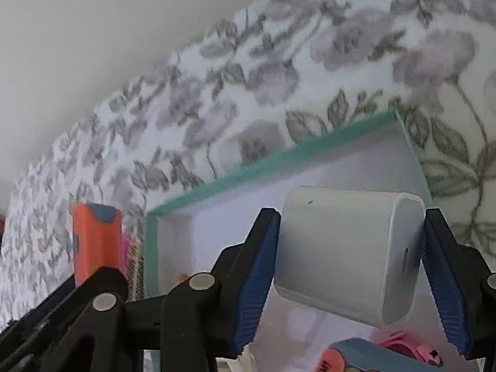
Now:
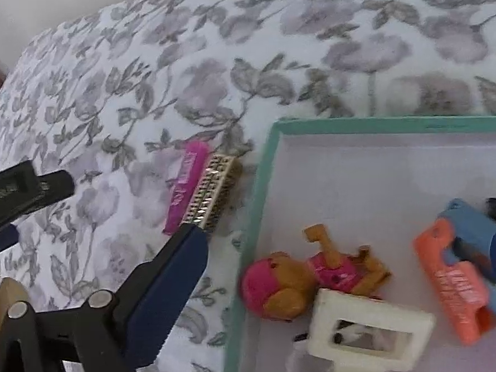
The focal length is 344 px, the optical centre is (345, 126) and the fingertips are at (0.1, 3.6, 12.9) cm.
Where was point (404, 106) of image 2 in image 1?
[233, 163]
